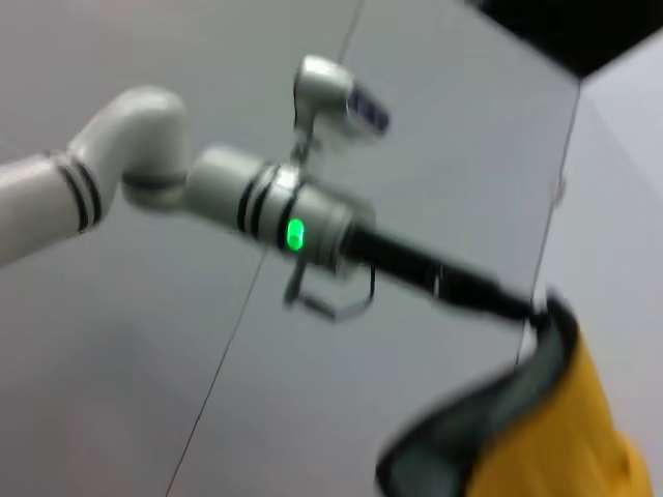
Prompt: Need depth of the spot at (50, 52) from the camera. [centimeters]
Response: 66 centimeters

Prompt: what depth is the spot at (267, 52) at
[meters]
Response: 0.77 meters

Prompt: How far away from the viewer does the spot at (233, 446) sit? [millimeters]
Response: 695 millimeters

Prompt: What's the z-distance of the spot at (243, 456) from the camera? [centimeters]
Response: 70 centimeters

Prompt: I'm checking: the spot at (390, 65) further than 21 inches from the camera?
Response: yes

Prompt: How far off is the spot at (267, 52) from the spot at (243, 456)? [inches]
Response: 19 inches

